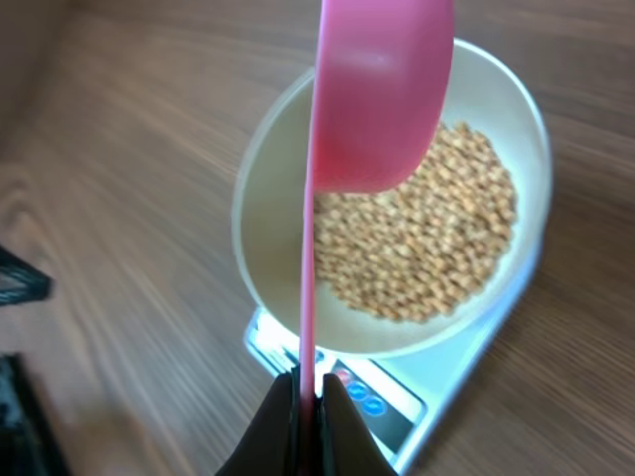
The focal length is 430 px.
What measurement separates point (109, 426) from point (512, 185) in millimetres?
434

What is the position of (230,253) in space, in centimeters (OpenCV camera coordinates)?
(-8.0, 1.4, 39.6)

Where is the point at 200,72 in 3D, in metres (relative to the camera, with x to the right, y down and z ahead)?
(-0.135, -0.192, 0.491)

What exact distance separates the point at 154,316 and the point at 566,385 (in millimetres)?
361

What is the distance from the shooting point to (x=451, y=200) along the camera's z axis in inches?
9.49

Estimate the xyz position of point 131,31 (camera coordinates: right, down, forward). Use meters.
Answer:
(-0.267, -0.297, 0.606)

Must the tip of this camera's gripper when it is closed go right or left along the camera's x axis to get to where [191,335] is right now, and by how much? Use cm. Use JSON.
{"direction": "left", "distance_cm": 11.6}

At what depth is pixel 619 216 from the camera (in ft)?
0.802

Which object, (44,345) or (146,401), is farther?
(44,345)

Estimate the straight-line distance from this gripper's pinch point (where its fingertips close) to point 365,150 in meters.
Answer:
0.060

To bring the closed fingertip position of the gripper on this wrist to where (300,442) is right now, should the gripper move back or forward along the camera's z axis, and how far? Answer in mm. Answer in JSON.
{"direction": "back", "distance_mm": 23}

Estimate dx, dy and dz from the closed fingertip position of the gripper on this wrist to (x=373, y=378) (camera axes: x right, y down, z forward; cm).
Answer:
(3.8, 5.5, 18.0)

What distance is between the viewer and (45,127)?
0.686 metres

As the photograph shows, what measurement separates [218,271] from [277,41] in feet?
0.785

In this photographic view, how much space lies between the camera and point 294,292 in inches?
10.09

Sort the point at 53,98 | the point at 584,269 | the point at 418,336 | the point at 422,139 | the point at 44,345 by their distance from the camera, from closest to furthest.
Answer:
the point at 422,139, the point at 418,336, the point at 584,269, the point at 44,345, the point at 53,98

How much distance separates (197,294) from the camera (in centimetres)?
40.6

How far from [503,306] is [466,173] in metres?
0.078

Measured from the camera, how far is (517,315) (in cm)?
25.9

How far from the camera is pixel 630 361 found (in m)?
0.227

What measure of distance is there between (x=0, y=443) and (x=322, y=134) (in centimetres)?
53.6

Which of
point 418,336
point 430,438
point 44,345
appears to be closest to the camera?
point 418,336

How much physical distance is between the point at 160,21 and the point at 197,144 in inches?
9.18

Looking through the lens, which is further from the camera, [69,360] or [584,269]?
[69,360]

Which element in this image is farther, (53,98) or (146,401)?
(53,98)

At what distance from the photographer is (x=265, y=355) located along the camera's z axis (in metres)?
0.330

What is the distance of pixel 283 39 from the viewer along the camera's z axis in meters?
0.429
